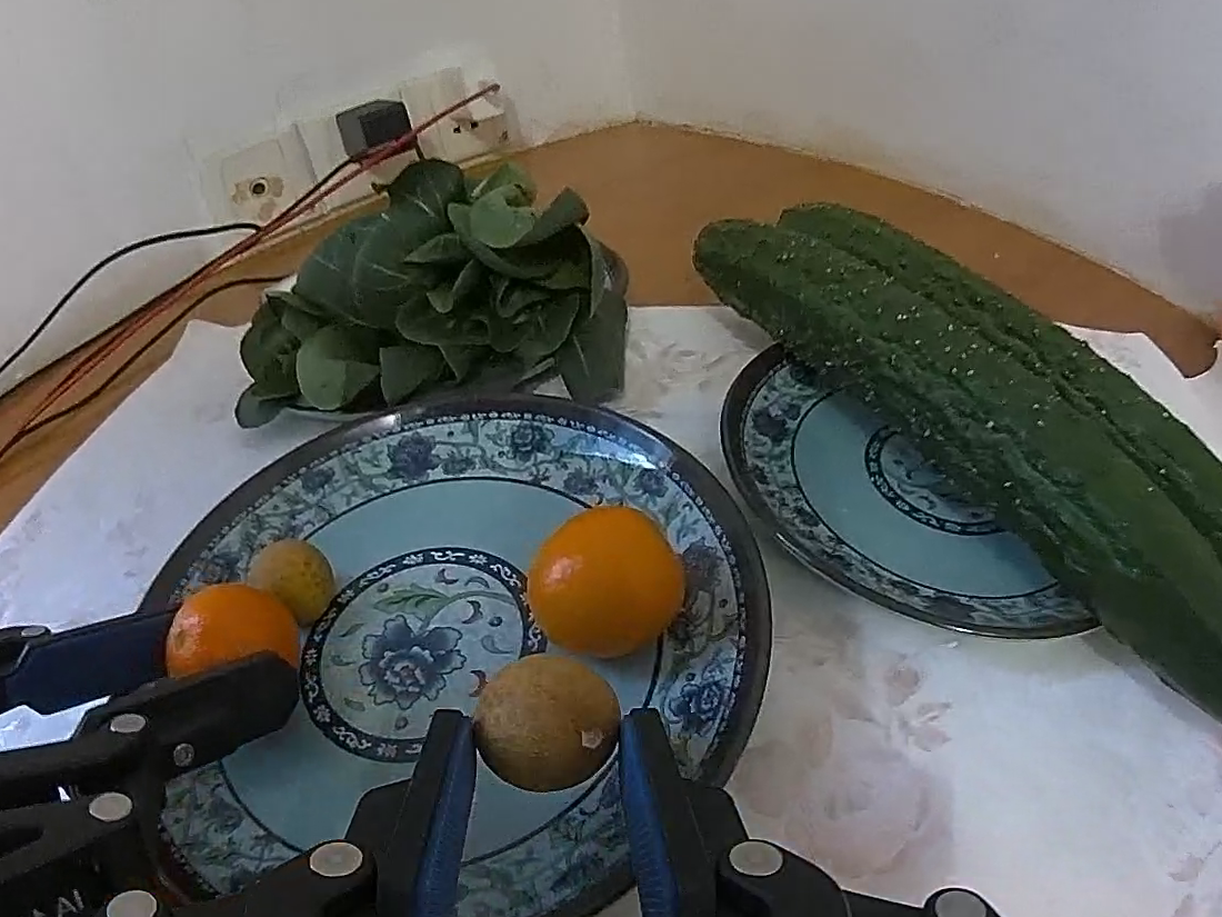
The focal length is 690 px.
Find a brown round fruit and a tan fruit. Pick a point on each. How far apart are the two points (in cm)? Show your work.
Brown round fruit: pixel (546, 718), depth ≈ 11.6 cm
Tan fruit: pixel (292, 567), depth ≈ 17.5 cm
Gap across the image ≈ 7.3 cm
Depth gap = 17.5 − 11.6 = 5.9 cm
Distance = √(gap across the image² + depth gap²) = √(7.3² + 5.9²) = 9.4 cm
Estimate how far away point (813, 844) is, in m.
0.126
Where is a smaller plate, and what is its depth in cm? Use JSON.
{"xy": [841, 487], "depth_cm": 18.9}
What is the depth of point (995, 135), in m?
0.309
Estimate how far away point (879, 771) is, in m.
0.133
